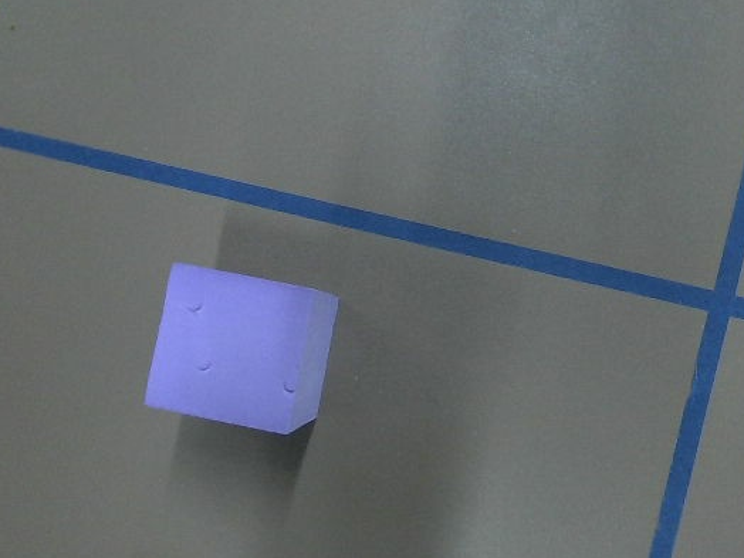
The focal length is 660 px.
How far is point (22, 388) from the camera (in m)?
0.336
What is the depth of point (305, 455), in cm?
32.3
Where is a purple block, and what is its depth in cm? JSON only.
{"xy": [244, 341], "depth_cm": 26.6}
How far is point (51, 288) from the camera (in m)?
0.336
